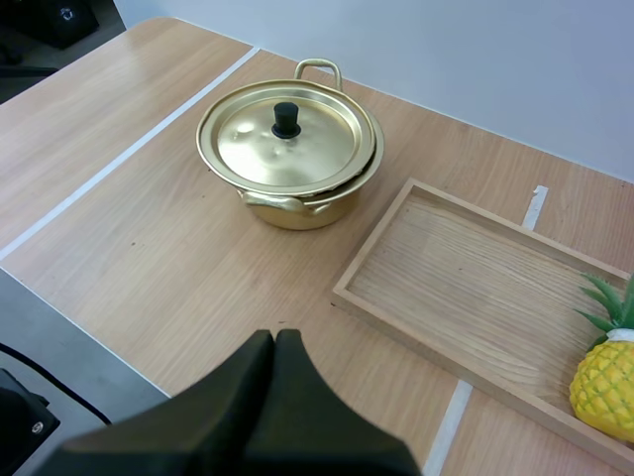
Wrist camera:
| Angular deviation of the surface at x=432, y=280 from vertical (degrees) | 90° |
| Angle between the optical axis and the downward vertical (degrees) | 34° |
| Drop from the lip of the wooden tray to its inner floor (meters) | 0.016 m |
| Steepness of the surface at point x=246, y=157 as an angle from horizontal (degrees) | 5° |
